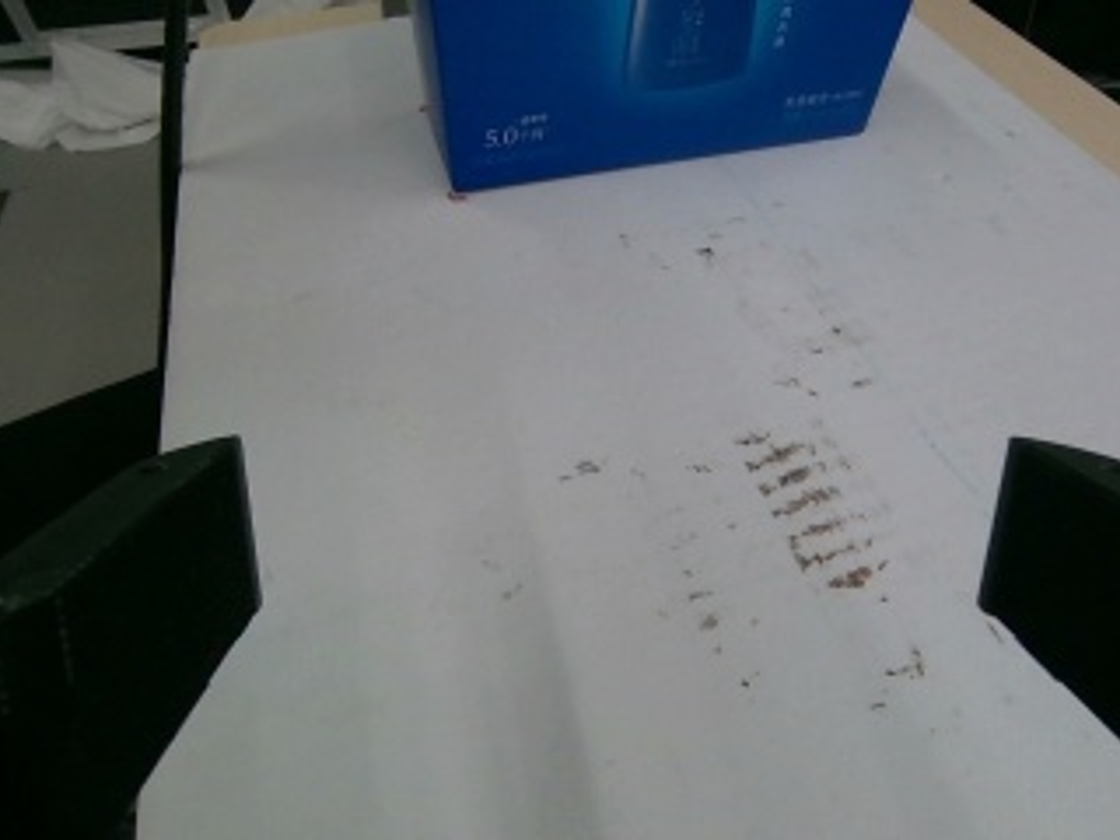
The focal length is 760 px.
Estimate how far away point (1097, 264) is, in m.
0.371
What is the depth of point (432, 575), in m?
0.271
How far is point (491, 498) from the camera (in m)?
0.291
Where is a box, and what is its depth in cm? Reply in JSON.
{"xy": [579, 85], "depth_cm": 37.8}
